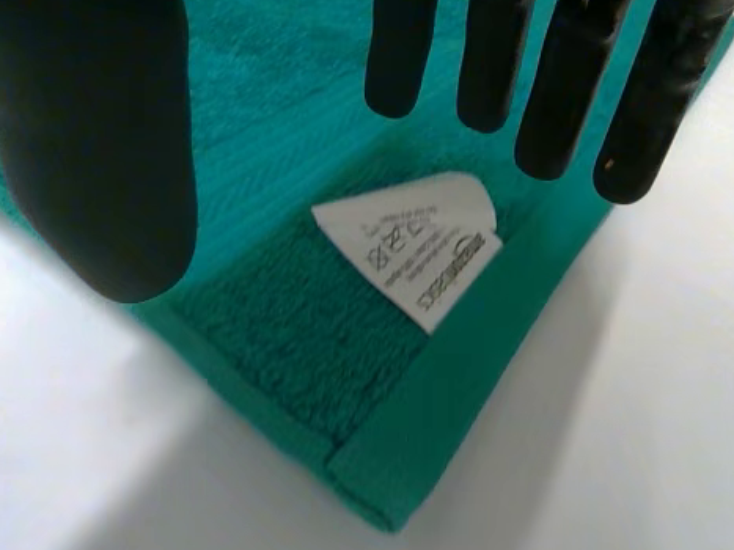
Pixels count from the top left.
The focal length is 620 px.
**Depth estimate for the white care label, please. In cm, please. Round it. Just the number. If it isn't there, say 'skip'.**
20

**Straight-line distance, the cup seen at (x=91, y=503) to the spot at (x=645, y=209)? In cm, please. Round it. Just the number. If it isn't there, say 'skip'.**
skip

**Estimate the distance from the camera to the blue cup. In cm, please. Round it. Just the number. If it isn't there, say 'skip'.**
skip

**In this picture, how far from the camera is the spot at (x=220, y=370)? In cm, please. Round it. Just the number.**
17

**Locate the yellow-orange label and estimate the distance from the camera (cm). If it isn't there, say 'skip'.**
skip

